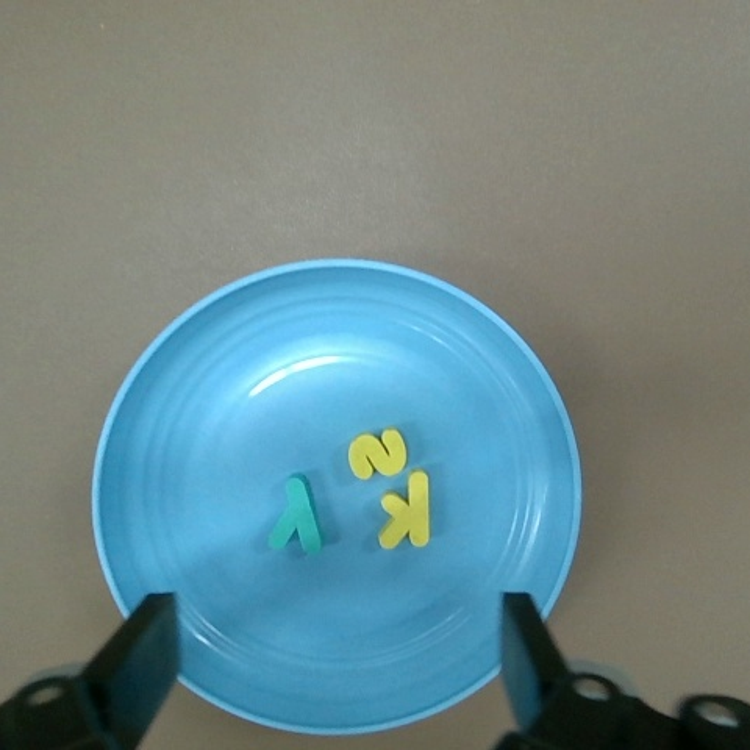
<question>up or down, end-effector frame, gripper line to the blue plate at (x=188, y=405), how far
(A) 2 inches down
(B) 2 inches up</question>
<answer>B</answer>
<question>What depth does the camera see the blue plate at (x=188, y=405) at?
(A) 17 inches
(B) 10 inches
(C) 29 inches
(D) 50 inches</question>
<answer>B</answer>
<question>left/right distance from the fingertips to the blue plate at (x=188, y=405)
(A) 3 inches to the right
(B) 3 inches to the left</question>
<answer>B</answer>
